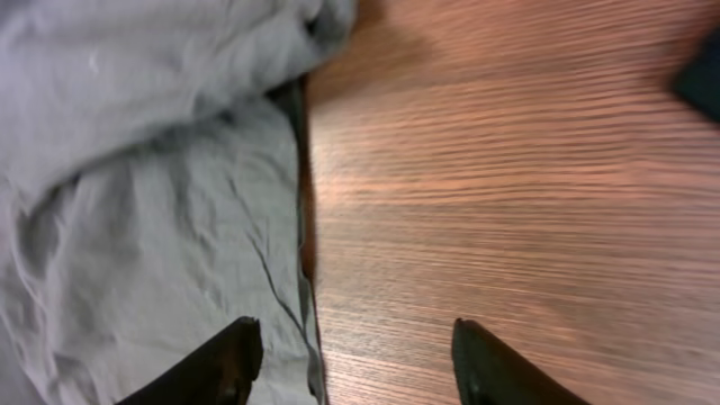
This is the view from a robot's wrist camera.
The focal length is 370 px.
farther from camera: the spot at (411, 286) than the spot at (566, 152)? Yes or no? Yes.
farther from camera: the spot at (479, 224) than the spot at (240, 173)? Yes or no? No.
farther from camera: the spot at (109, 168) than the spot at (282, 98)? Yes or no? Yes.
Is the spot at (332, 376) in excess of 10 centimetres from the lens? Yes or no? Yes.
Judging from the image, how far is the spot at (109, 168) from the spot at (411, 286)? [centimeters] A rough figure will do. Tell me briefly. Around 22 centimetres.
